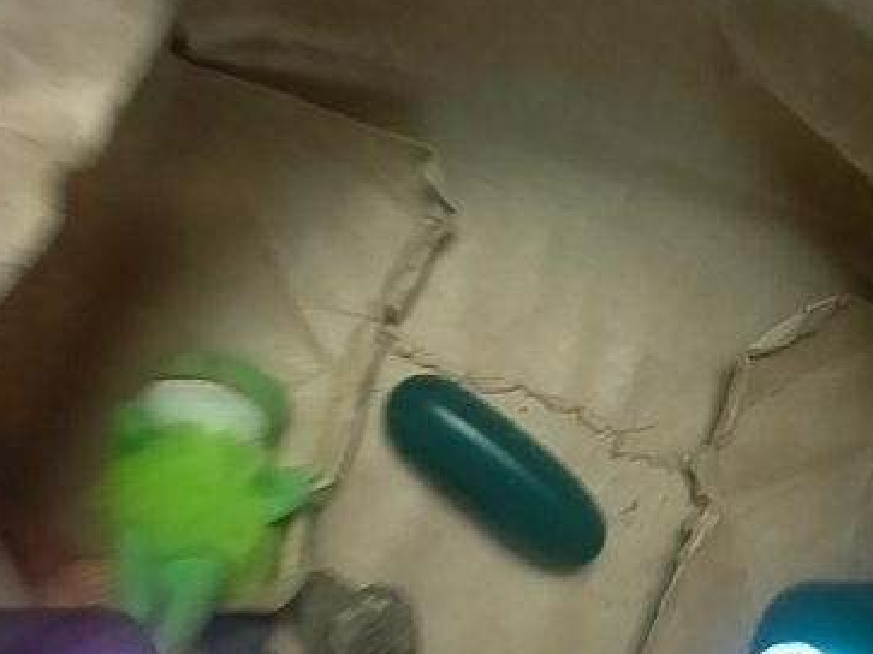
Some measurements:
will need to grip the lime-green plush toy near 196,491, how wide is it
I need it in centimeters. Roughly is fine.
Close to 6 cm.
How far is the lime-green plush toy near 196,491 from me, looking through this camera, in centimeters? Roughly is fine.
Approximately 18 cm.
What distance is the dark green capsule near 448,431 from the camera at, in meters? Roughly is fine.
0.22 m or so.
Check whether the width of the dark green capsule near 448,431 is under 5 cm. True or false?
True
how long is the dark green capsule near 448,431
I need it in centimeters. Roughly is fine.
Roughly 7 cm at its longest.
